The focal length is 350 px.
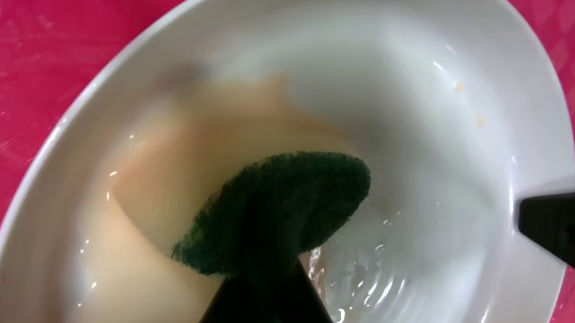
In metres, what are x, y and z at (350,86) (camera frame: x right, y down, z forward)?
(0.018, -0.022, 0.103)

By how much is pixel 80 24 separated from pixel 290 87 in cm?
5.2

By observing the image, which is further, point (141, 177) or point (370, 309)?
point (370, 309)

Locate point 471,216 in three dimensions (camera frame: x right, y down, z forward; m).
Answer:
(0.072, 0.021, 0.140)

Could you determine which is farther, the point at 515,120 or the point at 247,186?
the point at 515,120

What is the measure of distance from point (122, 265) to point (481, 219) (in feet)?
0.433

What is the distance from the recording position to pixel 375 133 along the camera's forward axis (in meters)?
0.112

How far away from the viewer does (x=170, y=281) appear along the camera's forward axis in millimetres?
92

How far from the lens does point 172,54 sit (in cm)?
8.0

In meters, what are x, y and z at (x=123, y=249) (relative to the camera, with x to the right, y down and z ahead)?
(-0.041, 0.022, 0.086)

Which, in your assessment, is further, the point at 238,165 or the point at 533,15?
the point at 533,15

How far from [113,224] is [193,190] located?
0.069ft

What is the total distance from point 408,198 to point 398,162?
0.015 meters

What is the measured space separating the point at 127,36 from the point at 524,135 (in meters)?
0.143

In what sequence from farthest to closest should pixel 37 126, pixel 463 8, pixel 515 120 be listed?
pixel 515 120 > pixel 463 8 > pixel 37 126

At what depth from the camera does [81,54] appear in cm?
7.4

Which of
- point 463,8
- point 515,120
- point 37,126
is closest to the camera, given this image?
point 37,126

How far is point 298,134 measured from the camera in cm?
10.0

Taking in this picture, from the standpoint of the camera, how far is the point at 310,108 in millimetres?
100

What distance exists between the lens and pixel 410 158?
120mm

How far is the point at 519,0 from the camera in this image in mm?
134

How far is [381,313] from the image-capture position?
13.0 cm

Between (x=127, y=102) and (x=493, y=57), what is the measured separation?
0.120 metres
